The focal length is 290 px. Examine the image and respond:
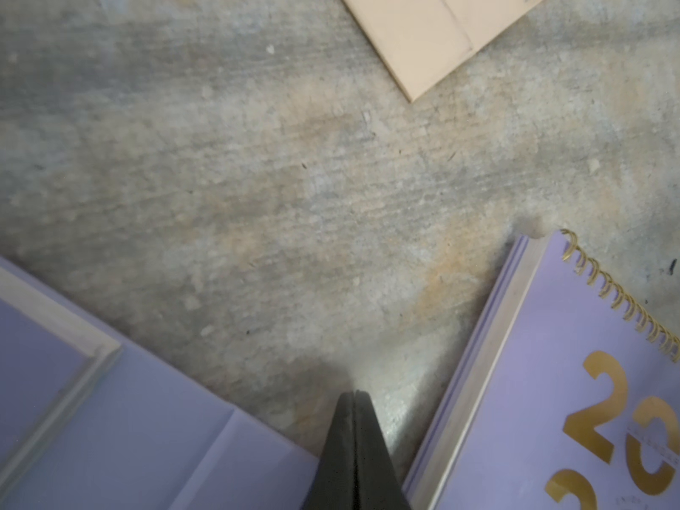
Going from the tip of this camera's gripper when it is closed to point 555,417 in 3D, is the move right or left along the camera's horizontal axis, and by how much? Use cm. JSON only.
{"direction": "right", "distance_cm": 7.5}

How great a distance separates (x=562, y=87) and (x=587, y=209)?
0.056 meters

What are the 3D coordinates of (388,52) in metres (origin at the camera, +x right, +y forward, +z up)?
(0.019, 0.105, 0.071)

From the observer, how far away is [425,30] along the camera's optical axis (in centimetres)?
10.9

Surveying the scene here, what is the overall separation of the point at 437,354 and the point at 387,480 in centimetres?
5.4

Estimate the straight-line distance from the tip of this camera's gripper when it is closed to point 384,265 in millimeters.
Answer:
47

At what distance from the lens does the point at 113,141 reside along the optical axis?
0.285 feet

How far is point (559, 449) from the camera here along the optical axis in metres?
0.103

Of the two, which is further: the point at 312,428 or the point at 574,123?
the point at 574,123

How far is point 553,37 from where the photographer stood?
0.129 m

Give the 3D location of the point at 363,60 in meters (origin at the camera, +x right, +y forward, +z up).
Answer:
(0.009, 0.106, 0.069)

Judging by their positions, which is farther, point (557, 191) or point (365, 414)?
point (557, 191)

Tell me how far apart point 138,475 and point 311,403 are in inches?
1.92

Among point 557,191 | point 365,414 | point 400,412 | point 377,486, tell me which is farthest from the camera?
point 557,191

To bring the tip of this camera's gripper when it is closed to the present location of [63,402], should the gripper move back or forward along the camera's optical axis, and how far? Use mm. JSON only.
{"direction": "back", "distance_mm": 22}

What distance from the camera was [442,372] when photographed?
108mm

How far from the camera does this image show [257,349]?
9.4 centimetres

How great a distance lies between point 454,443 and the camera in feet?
0.308

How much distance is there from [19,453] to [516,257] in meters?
0.157

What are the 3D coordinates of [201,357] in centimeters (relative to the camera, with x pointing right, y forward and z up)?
(-4.2, 9.0, -2.9)

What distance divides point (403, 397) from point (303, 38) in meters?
0.126

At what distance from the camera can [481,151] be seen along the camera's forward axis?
0.383 feet

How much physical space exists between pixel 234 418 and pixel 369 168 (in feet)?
0.290

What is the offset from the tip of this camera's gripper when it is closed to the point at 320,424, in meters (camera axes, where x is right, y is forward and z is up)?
(-0.012, 0.001, -0.005)

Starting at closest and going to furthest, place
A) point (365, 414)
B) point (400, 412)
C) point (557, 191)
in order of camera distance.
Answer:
point (365, 414) < point (400, 412) < point (557, 191)

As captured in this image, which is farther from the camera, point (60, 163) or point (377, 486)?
point (60, 163)

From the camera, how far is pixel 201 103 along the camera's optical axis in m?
0.093
